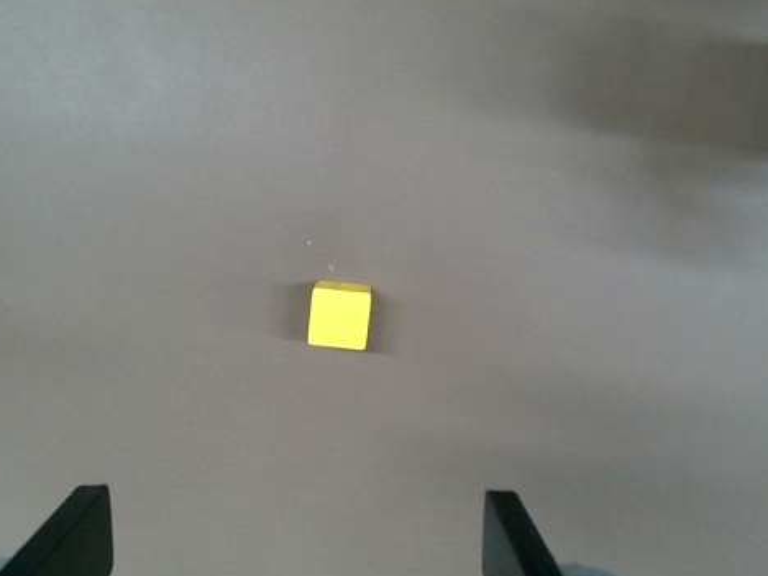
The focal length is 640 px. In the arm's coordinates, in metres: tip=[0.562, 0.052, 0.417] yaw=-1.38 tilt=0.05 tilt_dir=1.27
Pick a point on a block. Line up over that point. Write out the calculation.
Block: at (338, 315)
Spot straight below the gripper: (346, 304)
Error right in the picture ≈ -0.007 m
Error up in the picture ≈ -0.010 m
Picture right, in the arm's axes = (cos(yaw), sin(yaw)) = (cos(-1.38), sin(-1.38)) = (0.190, -0.982)
Picture up, in the arm's axes = (-sin(yaw), cos(yaw)) = (0.982, 0.190)
Move = error right * picture right + error up * picture up = -0.007 * (0.190, -0.982) + (-0.010) * (0.982, 0.190) = (-0.011, 0.005) m
Target = tip + move = (0.562, 0.052) + (-0.011, 0.005) = (0.551, 0.057) m
Distance to move = sqrt((-0.011)^2 + 0.005^2) = 0.012 m
Already lined up (within 0.02 m)? 0.012 < 0.02, so yes
